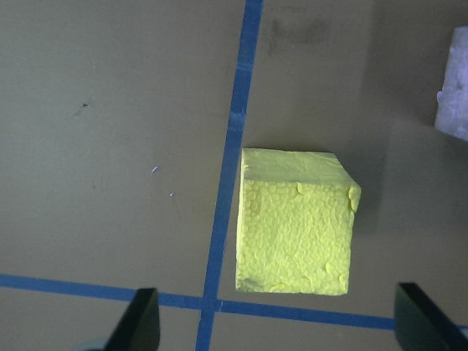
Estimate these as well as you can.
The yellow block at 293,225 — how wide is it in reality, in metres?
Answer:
Probably around 0.056 metres.
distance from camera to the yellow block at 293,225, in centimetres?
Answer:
It's roughly 18.8 centimetres from the lens.
